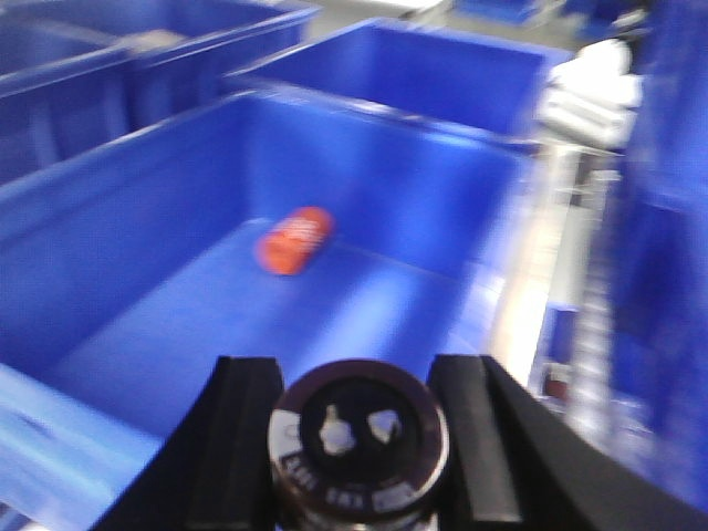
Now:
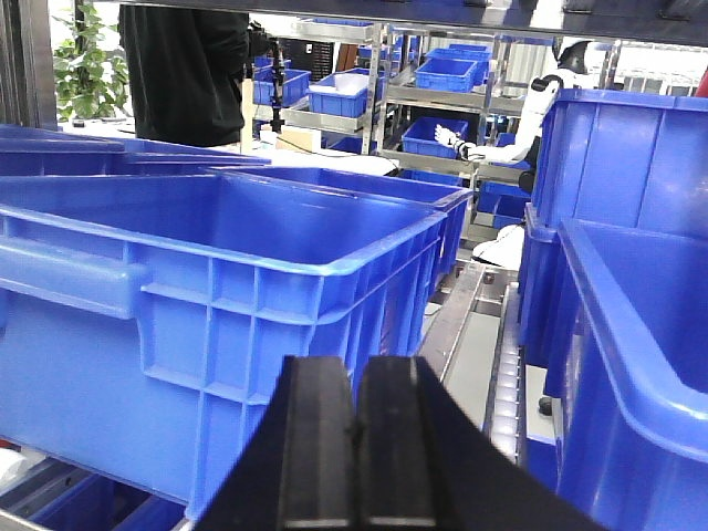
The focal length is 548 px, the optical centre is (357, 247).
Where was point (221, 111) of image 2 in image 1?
out of view
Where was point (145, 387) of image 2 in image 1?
out of view
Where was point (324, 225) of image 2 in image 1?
[378, 161]
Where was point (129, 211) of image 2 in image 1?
[141, 181]
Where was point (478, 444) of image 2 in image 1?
on the gripper
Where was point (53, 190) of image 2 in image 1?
[37, 199]
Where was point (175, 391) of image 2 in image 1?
out of view
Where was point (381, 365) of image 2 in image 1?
on the gripper
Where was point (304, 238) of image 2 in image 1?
[354, 174]
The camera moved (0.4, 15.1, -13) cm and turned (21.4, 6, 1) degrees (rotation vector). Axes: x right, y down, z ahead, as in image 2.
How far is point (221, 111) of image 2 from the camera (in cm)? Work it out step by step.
Same point in image 1: out of view, so can't triangulate
Depth ≈ 170.2 cm
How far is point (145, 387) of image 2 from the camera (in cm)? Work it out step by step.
Same point in image 1: out of view, so can't triangulate
Depth ≈ 30.8 cm
